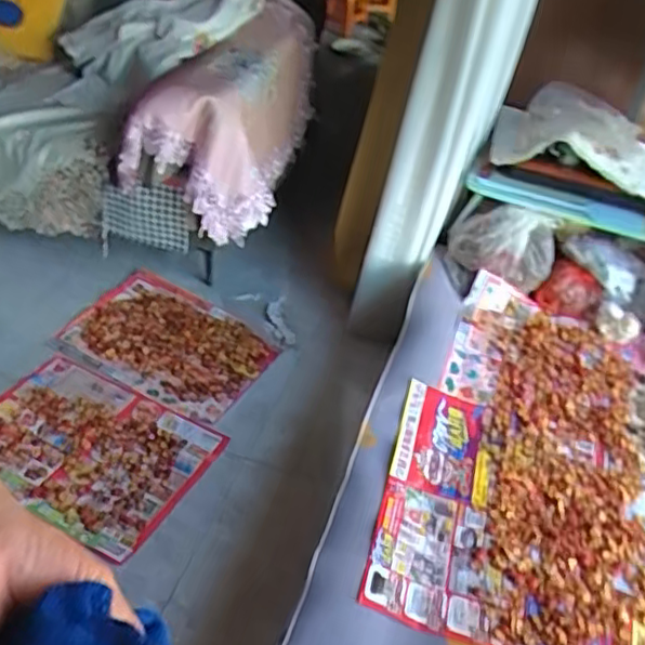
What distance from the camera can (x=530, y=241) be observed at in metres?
1.816

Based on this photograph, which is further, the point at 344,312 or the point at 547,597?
the point at 344,312

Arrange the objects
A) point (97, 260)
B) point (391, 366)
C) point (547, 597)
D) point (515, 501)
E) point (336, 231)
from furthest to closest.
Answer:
point (336, 231) > point (97, 260) > point (391, 366) > point (515, 501) > point (547, 597)

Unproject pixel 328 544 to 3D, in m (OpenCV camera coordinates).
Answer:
(0.010, 0.390, 1.199)

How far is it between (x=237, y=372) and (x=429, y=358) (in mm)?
622

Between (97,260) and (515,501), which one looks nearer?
(515,501)

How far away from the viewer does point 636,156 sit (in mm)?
1754

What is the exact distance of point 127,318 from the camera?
7.193ft

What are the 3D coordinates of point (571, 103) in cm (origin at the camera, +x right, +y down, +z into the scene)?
(64.9, -57.0, 178.1)

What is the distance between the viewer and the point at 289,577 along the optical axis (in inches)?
56.86

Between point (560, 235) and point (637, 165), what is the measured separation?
263 millimetres

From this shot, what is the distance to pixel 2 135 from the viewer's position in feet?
7.429

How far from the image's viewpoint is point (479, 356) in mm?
1689

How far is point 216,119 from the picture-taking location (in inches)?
77.84

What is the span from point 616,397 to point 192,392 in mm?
1111

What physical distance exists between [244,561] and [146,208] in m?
1.155

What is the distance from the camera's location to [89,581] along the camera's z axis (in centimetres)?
34.5

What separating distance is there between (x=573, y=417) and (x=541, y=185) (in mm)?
676

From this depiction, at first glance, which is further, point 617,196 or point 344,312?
point 344,312

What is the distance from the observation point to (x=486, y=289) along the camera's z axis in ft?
6.064

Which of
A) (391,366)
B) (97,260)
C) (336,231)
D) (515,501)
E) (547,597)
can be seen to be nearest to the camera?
(547,597)

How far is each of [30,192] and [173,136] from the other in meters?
0.629

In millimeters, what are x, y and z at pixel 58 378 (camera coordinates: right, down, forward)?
(-753, 159, 1956)
